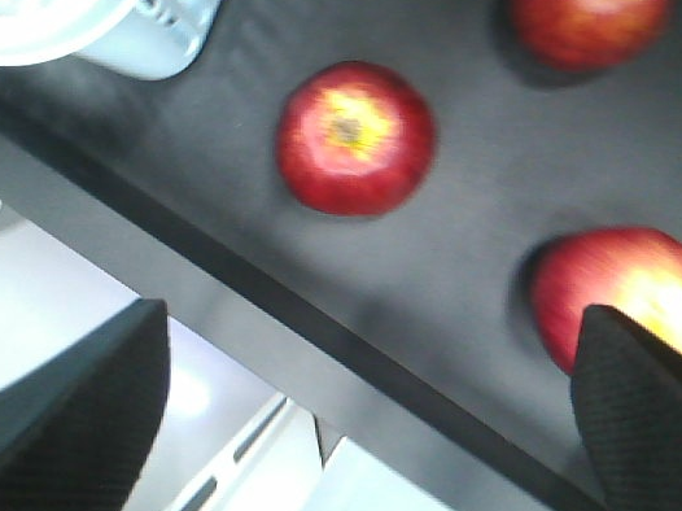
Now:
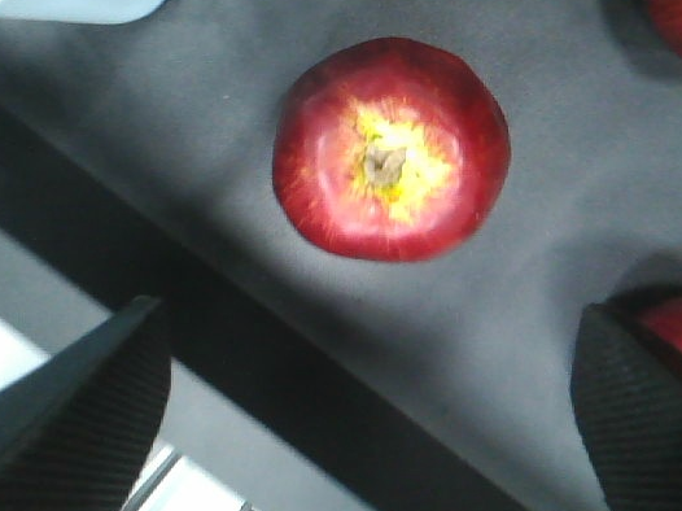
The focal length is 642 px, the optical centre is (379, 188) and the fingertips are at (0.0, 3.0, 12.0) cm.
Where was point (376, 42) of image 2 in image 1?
[339, 62]
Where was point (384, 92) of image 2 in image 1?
[345, 82]
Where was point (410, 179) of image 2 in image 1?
[366, 134]
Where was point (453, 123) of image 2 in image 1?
[391, 97]
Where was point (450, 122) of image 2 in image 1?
[390, 96]
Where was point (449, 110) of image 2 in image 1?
[388, 89]
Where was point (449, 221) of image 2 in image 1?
[395, 159]
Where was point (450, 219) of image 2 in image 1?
[396, 158]
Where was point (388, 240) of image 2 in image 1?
[356, 177]
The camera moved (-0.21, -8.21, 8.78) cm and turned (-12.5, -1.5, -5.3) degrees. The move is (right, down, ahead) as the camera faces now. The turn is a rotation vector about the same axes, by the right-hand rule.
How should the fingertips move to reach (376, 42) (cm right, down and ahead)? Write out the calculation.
Same point in image 1: (339, 62)
Lens distortion: small
Corrected for the turn = (339, 62) rotated by (12.5, 1.5, 5.3) degrees = (373, -95)
Parallax in y = -95 - 42 = -137 px
Pixels from centre = -95 - 188 = -283 px
Depth = (focal length * move down - pixels from centre * move ahead) / parallax = (642 * (-8.21) - (-283) * 8.78) / (-137) = (-5270.82 - (-2484.74)) / (-137) = -2786.08 / (-137) = 20.3 cm
Right of the camera = (x - centre x) * depth / focal length = (376 - 379) * 20.3 / 642 = -0.1 cm
Down from the camera = (y - centre y) * depth / focal length = (42 - 188) * 20.3 / 642 = -4.6 cm
From the fingertips = (right, down, depth) - fingertips = (-0.1, -4.6, 20.3) - (0.0, 3.0, 12.0) = (-0.1, -7.6, 8.3) cm
Would the fingertips close on that exact spot? no
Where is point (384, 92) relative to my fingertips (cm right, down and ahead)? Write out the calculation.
Same point in image 1: (345, 82)
Lens distortion: small
Corrected for the turn = (345, 82) rotated by (12.5, 1.5, 5.3) degrees = (378, -72)
Parallax in y = -72 - 92 = -164 px
Pixels from centre = -72 - 188 = -260 px
Depth = (focal length * move down - pixels from centre * move ahead) / parallax = (642 * (-8.21) - (-260) * 8.78) / (-164) = (-5270.82 - (-2282.8)) / (-164) = -2988.02 / (-164) = 18.2 cm
Right of the camera = (x - centre x) * depth / focal length = (384 - 379) * 18.2 / 642 = 0.1 cm
Down from the camera = (y - centre y) * depth / focal length = (92 - 188) * 18.2 / 642 = -2.7 cm
From the fingertips = (right, down, depth) - fingertips = (0.1, -2.7, 18.2) - (0.0, 3.0, 12.0) = (0.1, -5.7, 6.2) cm
Would the fingertips close on that exact spot? no
